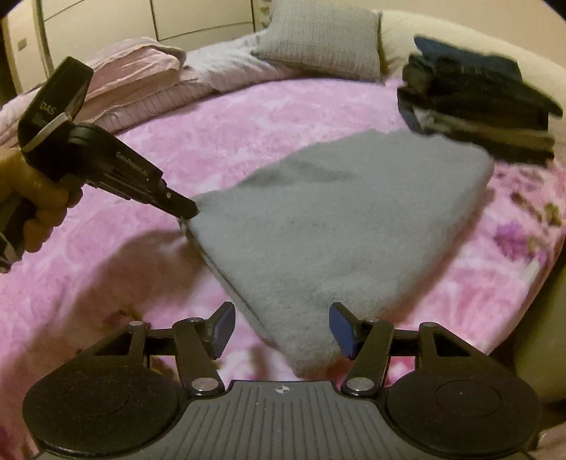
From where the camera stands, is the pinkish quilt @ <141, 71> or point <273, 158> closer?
Point <273, 158>, I think.
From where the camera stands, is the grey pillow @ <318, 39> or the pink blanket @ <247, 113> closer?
The pink blanket, I think.
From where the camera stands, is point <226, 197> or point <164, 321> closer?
Point <164, 321>, I think.
